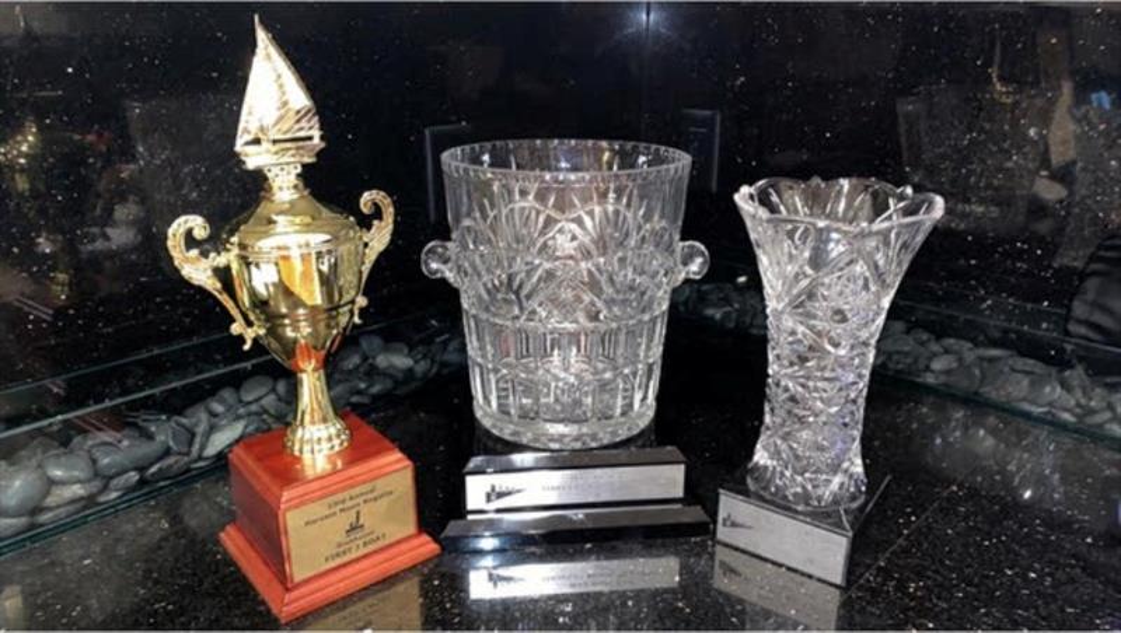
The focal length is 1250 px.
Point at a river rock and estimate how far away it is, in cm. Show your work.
Location: (126, 455)
Endpoints: (94, 462), (166, 447)
Size in pixels = √((166 − 94)² + (462 − 447)²) = 74 px
Physical size ≈ 4.9 cm
Depth = focal length × physical size ÷ size in pixels = 1250 × 4.9 ÷ 74 = 82.8 cm
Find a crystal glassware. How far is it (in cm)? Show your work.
Location: (826, 324)
Endpoints: (800, 509), (842, 181)
Size in pixels = √((842 − 800)² + (509 − 181)²) = 331 px
Physical size ≈ 20.3 cm
Depth = focal length × physical size ÷ size in pixels = 1250 × 20.3 ÷ 331 = 76.7 cm
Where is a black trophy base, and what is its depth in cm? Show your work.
Location: (572, 527)
Endpoints: (440, 535), (709, 521)
Size in pixels = √((709 − 440)² + (535 − 521)²) = 269 px
Physical size ≈ 17.0 cm
Depth = focal length × physical size ÷ size in pixels = 1250 × 17.0 ÷ 269 = 79.0 cm
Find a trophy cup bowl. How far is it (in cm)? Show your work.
Location: (294, 294)
Endpoints: (275, 199), (325, 454)
Size in pixels = √((325 − 275)² + (454 − 199)²) = 260 px
Physical size ≈ 15.4 cm
Depth = focal length × physical size ÷ size in pixels = 1250 × 15.4 ÷ 260 = 74.0 cm
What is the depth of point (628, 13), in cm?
112.1
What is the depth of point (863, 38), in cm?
99.9
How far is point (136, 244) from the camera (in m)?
0.879
